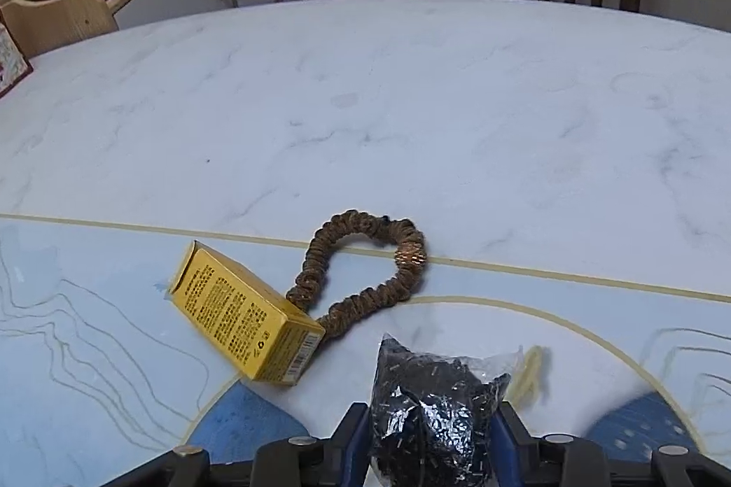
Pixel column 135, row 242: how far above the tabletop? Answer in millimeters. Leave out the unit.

0

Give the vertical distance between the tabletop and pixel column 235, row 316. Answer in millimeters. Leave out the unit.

34

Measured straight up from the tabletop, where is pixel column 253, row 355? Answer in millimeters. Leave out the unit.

30

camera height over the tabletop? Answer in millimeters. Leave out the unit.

207

